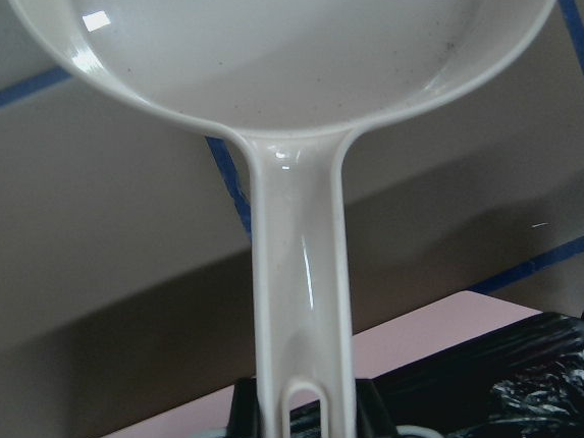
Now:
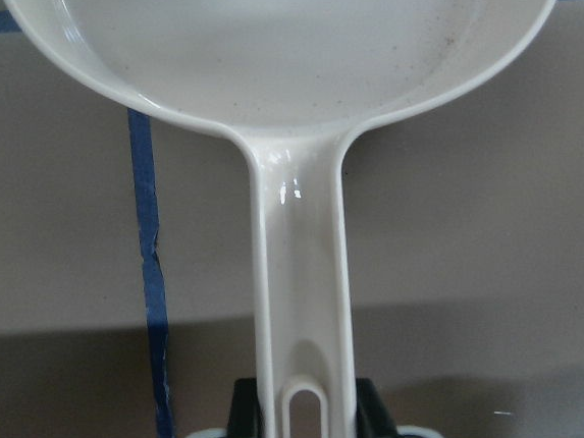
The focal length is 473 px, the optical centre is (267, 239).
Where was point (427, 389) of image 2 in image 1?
[477, 225]
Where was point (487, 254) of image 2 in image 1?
[489, 105]
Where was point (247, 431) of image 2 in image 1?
on the gripper
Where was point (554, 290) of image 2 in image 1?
[550, 116]
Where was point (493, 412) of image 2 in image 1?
[532, 226]
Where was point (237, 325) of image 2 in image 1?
hidden
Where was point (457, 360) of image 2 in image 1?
[492, 194]
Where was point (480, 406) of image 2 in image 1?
[522, 224]
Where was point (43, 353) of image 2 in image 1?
[183, 293]
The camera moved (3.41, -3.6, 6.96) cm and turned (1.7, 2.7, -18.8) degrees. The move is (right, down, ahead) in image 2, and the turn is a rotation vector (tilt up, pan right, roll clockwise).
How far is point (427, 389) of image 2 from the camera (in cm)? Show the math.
In image 1: (477, 225)
Lens distortion: small
Corrected for the turn = (477, 225) rotated by (-1.7, -2.7, 18.8) degrees = (443, 303)
Parallax in y = 303 - 389 = -86 px
Pixels from centre = 303 - 239 = 64 px
Depth = (focal length · move down - pixels from centre · move ahead) / parallax = (473 · (-3.6) - 64 · 6.96) / (-86) = (-1702.8 - 445.44) / (-86) = -2148.24 / (-86) = 25.0 cm
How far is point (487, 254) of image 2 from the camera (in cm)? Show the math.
In image 1: (489, 105)
Lens distortion: small
Corrected for the turn = (489, 105) rotated by (-1.7, -2.7, 18.8) degrees = (490, 195)
Parallax in y = 195 - 254 = -59 px
Pixels from centre = 195 - 239 = -44 px
Depth = (focal length · move down - pixels from centre · move ahead) / parallax = (473 · (-3.6) - (-44) · 6.96) / (-59) = (-1702.8 - (-306.24)) / (-59) = -1396.56 / (-59) = 23.7 cm
